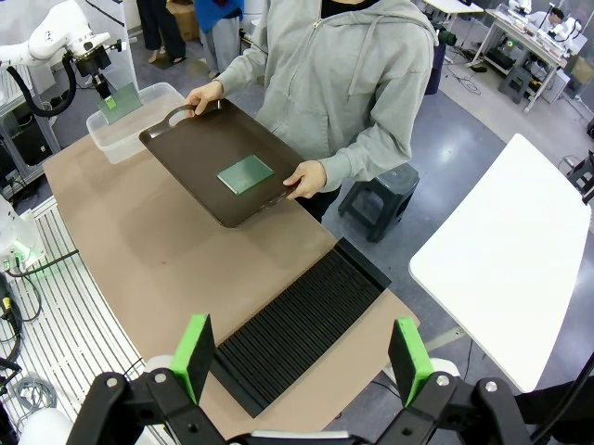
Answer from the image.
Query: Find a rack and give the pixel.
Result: (302, 328)
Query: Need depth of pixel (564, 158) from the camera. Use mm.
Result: 2961 millimeters
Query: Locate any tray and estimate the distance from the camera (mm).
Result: (200, 139), 832 millimeters
